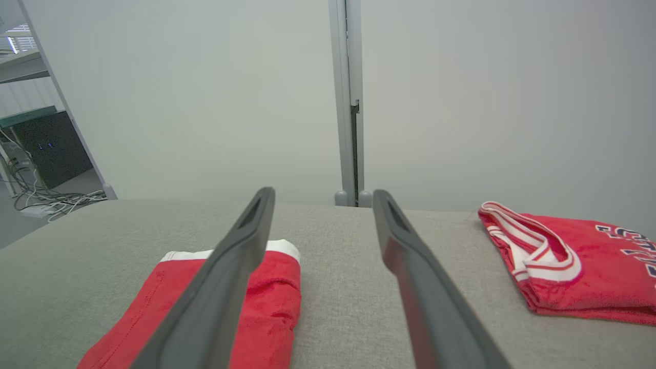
(1) what is distance of the spot at (141, 279) to the camera
Measure in millimeters.
Solution: 318 millimeters
(2) Estimate the camera's range to the spot at (95, 115). Measure in millimeters.
Solution: 865 millimeters
(3) Under 2000 millimeters from the camera, the spot at (444, 198)? Write 1 for yes and 0 for no.
Solution: 1
(4) Depth reading at the spot at (176, 168)? Measure in millimeters.
Solution: 876 millimeters
(5) I'd like the distance from the camera to the spot at (94, 334). Measure in millimeters.
Solution: 252 millimeters
